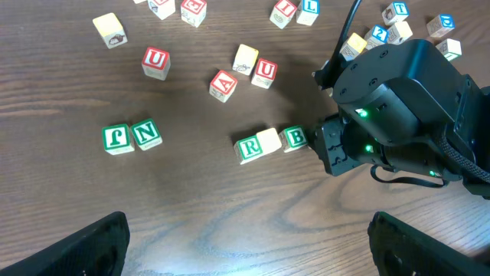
**Question:** Out of the pale block seen at (247, 54) and the green cube seen at (145, 133), which is closer to the end effector? Format: JSON
**Answer:** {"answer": "green cube"}

**Question:** Fingertips to the yellow block seen at (108, 24): how far (centimeters)? Format: JSON
**Answer:** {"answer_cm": 36.6}

